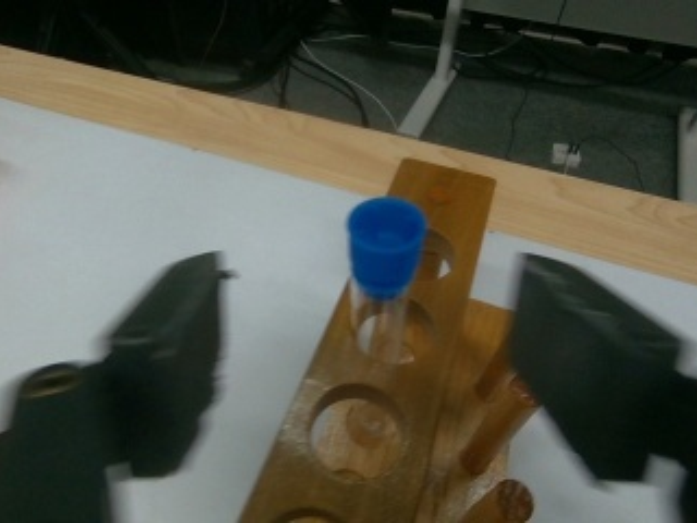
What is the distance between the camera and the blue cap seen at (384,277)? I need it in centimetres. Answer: About 10.0 centimetres from the camera.
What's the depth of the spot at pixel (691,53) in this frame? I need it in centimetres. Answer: 165.9 centimetres, roughly.
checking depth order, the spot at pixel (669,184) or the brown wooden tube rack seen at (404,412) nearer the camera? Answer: The brown wooden tube rack seen at (404,412), it seems.
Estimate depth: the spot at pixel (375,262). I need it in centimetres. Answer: Maybe 9.6 centimetres.
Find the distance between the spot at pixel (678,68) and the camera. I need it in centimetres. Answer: It's roughly 171.5 centimetres from the lens.
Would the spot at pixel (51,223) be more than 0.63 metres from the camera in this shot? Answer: No.
